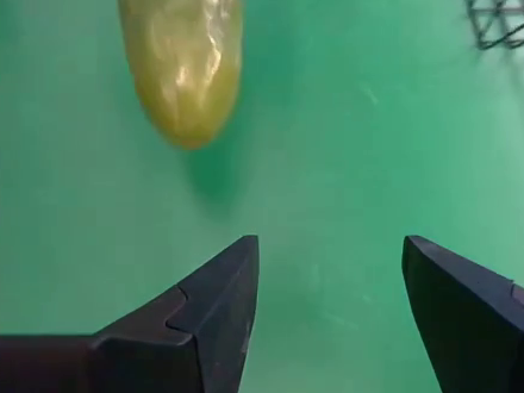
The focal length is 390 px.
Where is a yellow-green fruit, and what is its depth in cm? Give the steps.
Position in the image: (180, 12)
Edge pixels: (129, 63), (241, 63)
Apparent span = 241 − 129 = 112 px
Real span ≈ 5.0 cm
Distance from the camera = focal length × real span / apparent span = 390 × 5.0 / 112 = 17.4 cm
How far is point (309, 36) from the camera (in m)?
0.27
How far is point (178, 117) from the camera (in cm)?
16.8
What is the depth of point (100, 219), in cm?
21.8
